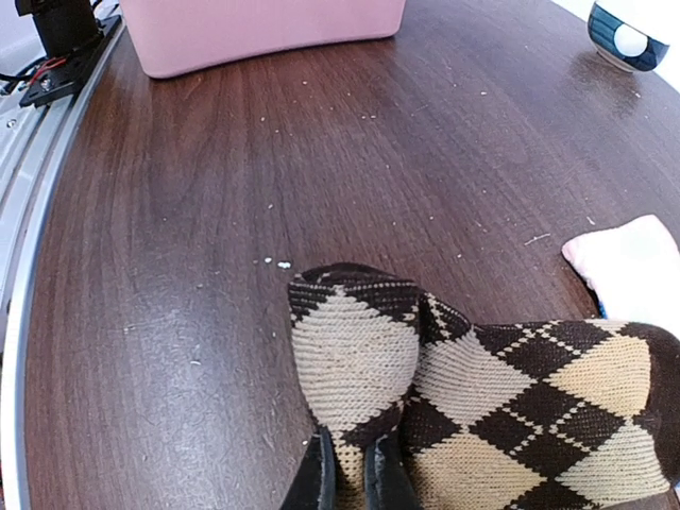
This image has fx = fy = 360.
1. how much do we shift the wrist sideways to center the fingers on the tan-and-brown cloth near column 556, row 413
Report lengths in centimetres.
right 6.8
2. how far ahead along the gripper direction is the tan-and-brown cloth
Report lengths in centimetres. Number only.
0.5
